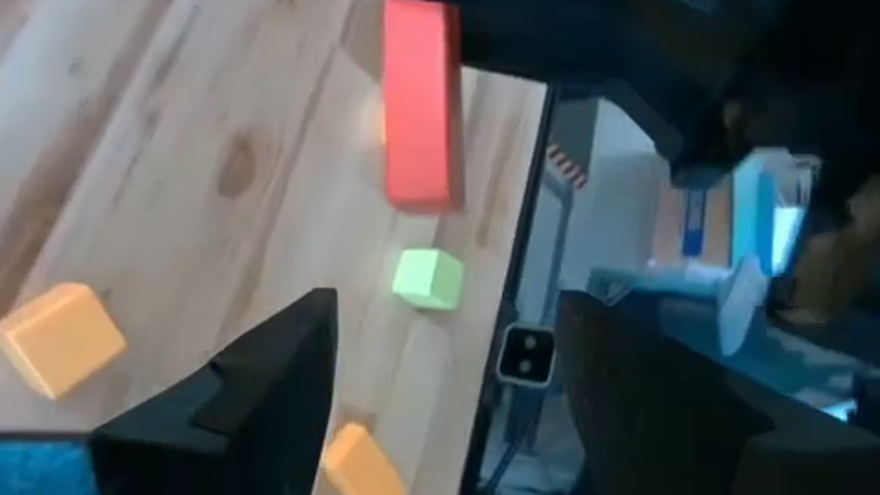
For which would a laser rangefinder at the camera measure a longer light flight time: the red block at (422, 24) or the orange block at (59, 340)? The orange block
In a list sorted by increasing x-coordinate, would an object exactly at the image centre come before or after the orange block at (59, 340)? After
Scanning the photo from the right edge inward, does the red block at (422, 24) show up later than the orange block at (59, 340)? No
